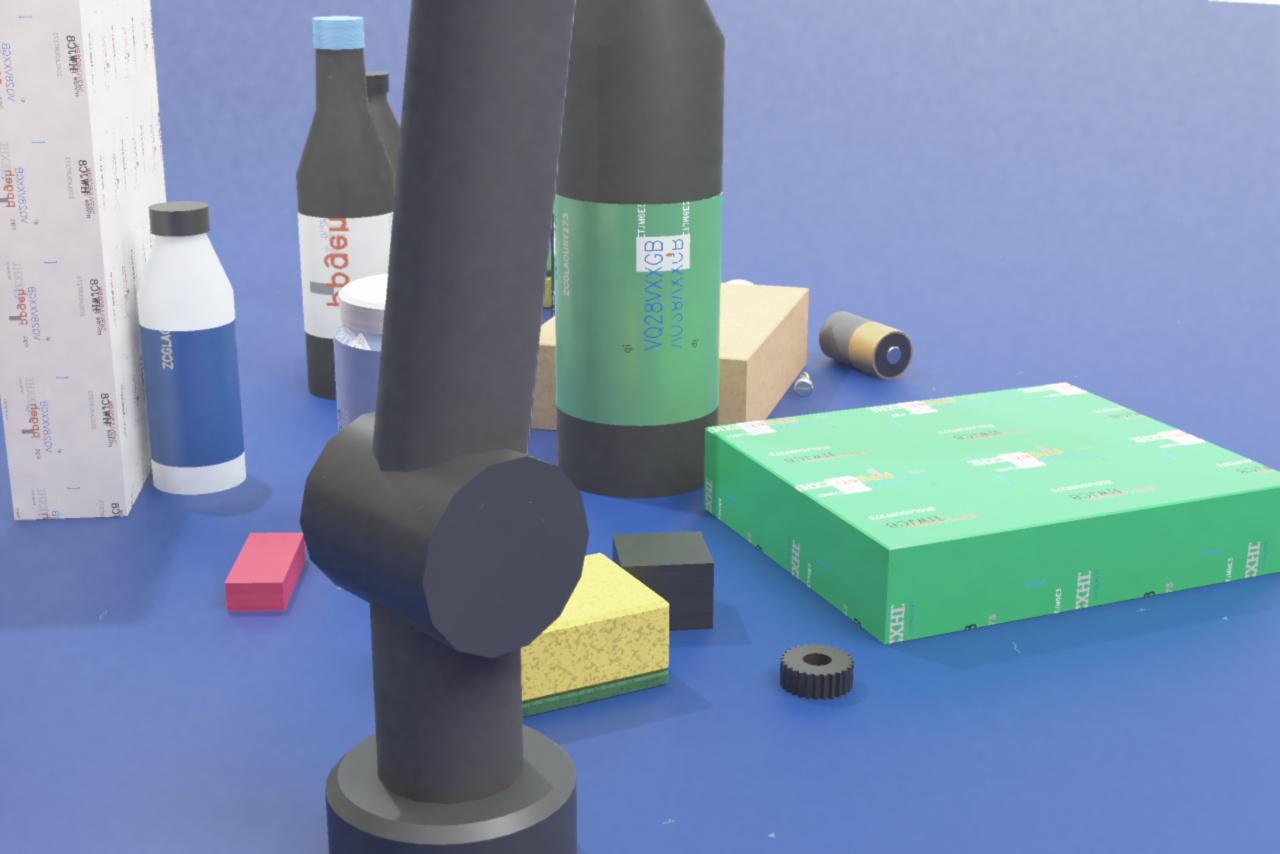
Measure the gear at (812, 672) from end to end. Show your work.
Real size: about 2.9 cm
Opposite edges: (780, 672), (853, 672)
Apparent size = 853 - 780 = 73 px
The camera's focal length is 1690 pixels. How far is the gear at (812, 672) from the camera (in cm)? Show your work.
Depth = focal length * real size / apparent size = 1690 * 2.9 / 73 = 67.1 cm
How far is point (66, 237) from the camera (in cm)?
81.4
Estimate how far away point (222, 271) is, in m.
0.88
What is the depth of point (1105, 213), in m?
1.70
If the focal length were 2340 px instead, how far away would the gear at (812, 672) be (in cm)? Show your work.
Depth = focal length * real size / apparent size = 2340 * 2.9 / 73 = 93.0 cm
